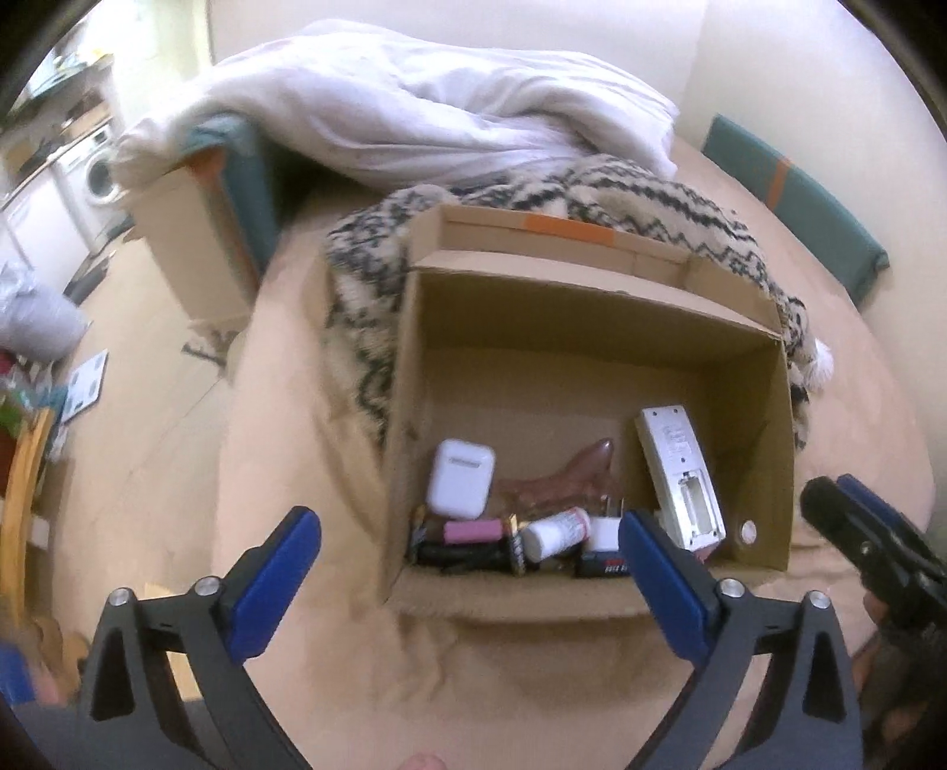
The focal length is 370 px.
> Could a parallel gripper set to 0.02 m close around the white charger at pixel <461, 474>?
No.
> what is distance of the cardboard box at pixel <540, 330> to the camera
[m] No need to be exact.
0.26
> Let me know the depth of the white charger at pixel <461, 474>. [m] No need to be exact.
0.26
